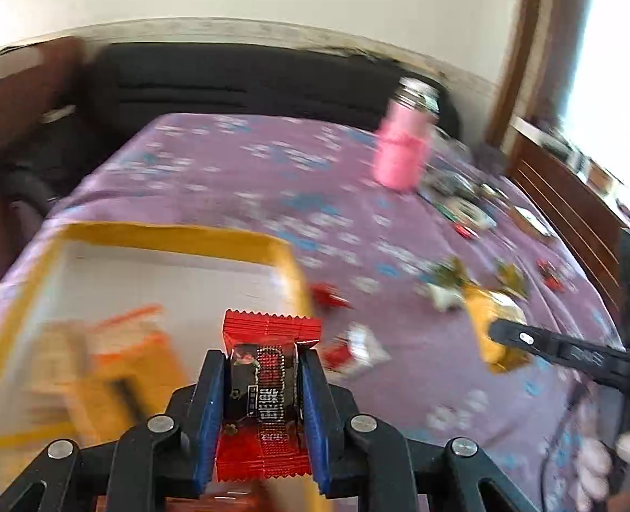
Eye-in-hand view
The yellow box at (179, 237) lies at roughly 30 cm from the camera.
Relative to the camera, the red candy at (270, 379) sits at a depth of 11 cm.
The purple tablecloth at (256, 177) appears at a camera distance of 49 cm.
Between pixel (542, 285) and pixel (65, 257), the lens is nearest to pixel (65, 257).
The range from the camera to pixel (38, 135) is 98 cm.
